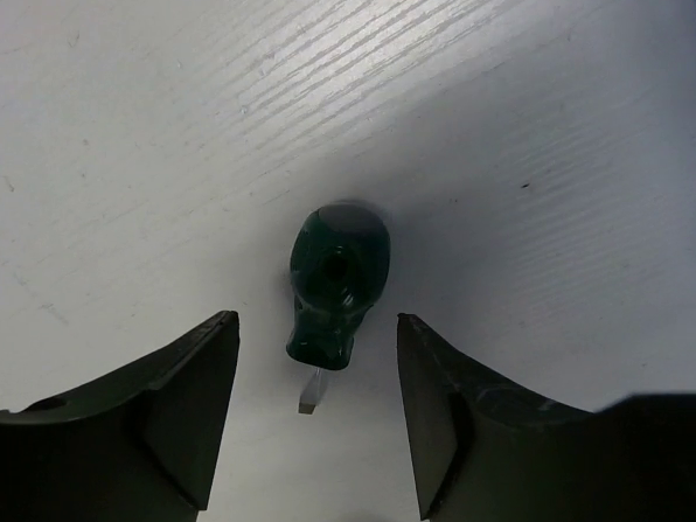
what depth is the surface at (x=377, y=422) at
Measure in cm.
20.0 centimeters

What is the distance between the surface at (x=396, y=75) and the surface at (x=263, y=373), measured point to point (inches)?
5.2 inches

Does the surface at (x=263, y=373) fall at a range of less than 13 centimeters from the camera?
no

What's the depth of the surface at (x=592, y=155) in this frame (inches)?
6.0 inches

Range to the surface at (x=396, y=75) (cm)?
15.1 centimeters

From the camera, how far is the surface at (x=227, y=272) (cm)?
18.4 centimeters

